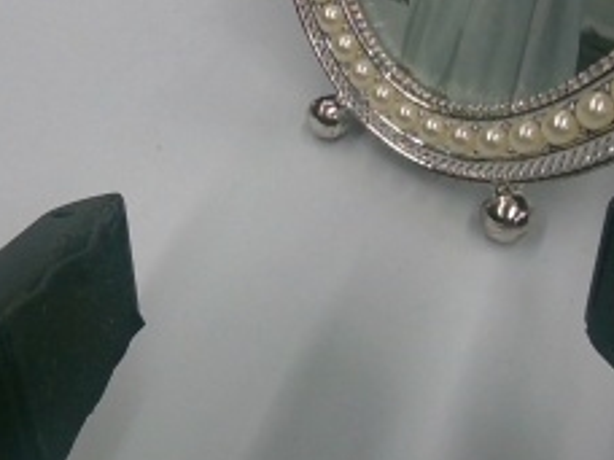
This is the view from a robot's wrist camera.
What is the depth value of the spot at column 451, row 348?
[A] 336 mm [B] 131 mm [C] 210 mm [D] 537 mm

B

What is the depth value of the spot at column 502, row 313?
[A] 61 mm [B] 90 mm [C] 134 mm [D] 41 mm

C

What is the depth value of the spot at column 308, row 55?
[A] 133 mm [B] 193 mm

B

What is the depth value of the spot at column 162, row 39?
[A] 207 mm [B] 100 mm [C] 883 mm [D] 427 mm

A

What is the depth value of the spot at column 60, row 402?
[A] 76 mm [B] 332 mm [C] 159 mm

A

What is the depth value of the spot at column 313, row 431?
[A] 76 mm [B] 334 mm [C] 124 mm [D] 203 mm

C

